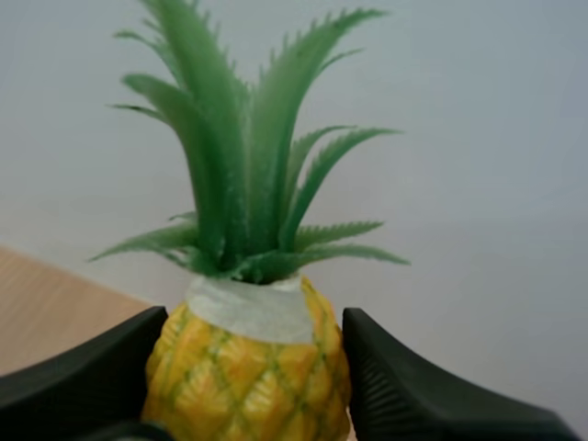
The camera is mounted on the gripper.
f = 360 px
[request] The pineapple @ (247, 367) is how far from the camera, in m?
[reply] Its depth is about 0.080 meters.
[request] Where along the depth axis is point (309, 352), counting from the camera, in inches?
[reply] I'd estimate 3.4 inches.
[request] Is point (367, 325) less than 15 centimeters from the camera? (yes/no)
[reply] Yes.
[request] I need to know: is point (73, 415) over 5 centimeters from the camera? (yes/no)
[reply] Yes.
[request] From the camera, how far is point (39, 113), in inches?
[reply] 12.5 inches.
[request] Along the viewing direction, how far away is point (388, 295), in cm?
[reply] I'd say 27.7 centimeters.
